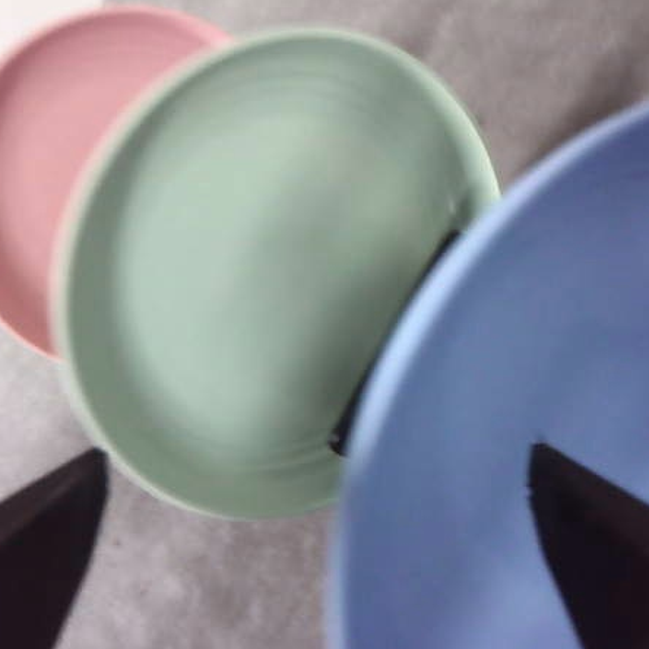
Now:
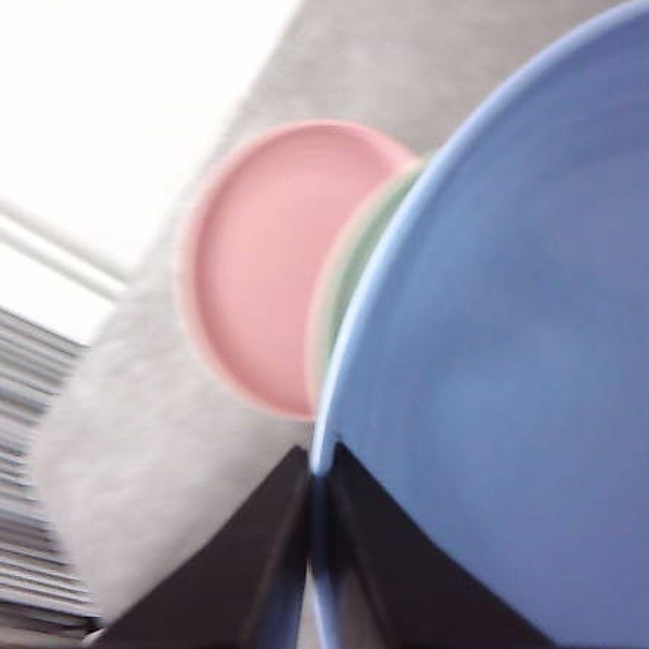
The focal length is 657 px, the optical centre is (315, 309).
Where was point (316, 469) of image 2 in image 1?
on the gripper
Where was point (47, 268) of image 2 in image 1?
out of view
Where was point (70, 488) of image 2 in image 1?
out of view
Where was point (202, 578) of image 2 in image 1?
on the gripper
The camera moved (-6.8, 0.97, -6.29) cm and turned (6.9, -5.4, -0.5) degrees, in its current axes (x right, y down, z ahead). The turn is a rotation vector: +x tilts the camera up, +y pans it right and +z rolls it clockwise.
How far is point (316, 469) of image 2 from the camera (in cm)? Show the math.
Same point in image 1: it moves with the camera, so can't triangulate
Estimated depth ≈ 11.0 cm
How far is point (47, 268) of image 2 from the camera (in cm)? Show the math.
Same point in image 1: out of view, so can't triangulate
Estimated depth ≈ 148.0 cm
